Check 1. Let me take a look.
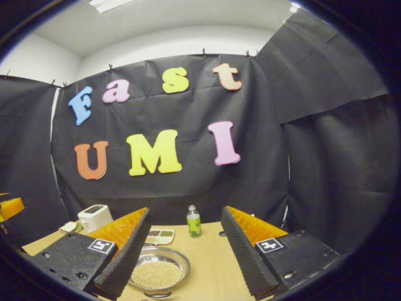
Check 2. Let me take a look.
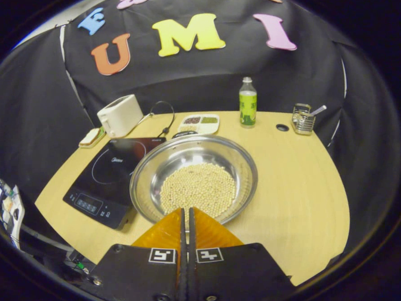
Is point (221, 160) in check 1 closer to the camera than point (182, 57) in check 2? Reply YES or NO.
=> NO
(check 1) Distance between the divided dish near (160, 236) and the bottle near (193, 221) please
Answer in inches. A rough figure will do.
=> 8 inches
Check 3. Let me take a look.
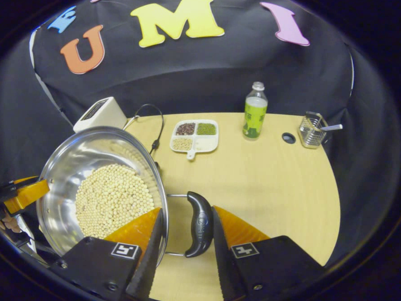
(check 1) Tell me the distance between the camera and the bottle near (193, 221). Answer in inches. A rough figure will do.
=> 23 inches
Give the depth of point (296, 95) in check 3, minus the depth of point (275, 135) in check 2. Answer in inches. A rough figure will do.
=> 3 inches
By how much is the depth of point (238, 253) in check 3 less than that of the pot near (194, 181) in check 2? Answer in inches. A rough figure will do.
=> 11 inches
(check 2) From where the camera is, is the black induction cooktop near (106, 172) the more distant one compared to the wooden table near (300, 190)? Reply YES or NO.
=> YES
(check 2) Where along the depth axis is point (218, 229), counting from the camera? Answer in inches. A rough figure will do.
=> 4 inches
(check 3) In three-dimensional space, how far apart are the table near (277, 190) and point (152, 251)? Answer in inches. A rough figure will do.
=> 15 inches
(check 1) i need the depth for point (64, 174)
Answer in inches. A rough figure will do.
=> 27 inches
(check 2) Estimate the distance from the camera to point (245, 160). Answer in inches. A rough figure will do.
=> 13 inches
